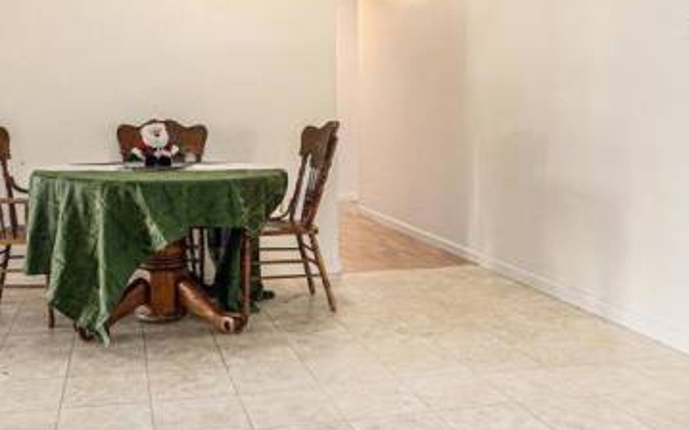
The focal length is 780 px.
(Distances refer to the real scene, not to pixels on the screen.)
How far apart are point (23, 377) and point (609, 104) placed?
3084mm

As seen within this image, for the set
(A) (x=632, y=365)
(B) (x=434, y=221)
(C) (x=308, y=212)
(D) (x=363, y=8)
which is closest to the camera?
(A) (x=632, y=365)

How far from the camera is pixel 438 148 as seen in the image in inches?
247

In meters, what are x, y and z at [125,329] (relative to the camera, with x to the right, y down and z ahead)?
(-1.10, 0.56, 3.92)

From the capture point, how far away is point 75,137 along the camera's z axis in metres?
4.76

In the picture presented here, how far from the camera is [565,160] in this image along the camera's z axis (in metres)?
4.54

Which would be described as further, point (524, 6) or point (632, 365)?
point (524, 6)

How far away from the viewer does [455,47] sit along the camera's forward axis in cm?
583

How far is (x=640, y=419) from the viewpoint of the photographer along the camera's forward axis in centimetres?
293

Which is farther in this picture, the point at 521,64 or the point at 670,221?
the point at 521,64

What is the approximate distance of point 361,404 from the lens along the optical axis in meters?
3.00

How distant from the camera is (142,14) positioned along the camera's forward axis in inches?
189

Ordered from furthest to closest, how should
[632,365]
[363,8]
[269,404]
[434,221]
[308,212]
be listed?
[363,8]
[434,221]
[308,212]
[632,365]
[269,404]

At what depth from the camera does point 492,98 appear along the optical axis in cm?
533

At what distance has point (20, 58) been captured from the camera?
4.62 metres

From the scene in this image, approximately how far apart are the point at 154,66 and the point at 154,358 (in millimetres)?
2126

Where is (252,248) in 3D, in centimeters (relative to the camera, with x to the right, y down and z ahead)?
(-50, 17, 418)

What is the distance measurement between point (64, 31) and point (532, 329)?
3.25 metres

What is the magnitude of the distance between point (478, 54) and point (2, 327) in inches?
139

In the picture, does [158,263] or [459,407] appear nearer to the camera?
[459,407]

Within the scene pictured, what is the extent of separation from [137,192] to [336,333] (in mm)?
1227

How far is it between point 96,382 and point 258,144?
2286 millimetres

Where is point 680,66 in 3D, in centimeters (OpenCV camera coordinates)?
(150, -68, 356)
